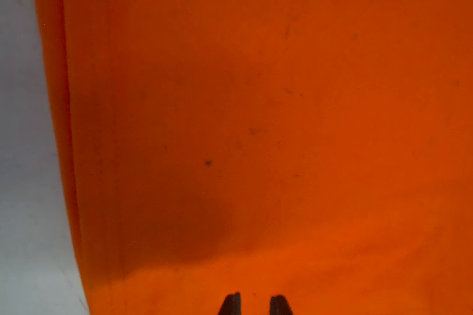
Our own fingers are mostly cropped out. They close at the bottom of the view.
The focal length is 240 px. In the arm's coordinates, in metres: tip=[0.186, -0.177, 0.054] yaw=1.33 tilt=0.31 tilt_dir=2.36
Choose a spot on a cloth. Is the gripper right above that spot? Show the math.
Cloth: pixel (331, 137)
Spot straight below the gripper: (248, 258)
Error right in the image ≈ 0.043 m
Error up in the image ≈ 0.061 m
Image right, in the arm's axes = (cos(yaw), sin(yaw)) = (cos(1.33), sin(1.33)) = (0.238, 0.971)
Image up, in the arm's axes = (-sin(yaw), cos(yaw)) = (-0.971, 0.238)
Move = error right · image right + error up · image up = 0.043 · (0.238, 0.971) + 0.061 · (-0.971, 0.238) = (-0.049, 0.056) m
Target = tip + move = (0.186, -0.177) + (-0.049, 0.056) = (0.137, -0.121) m
Distance to move = √((-0.049)² + 0.056²) = 0.074 m
Lined up (within 0.02 m)? 0.074 ≥ 0.02, so no
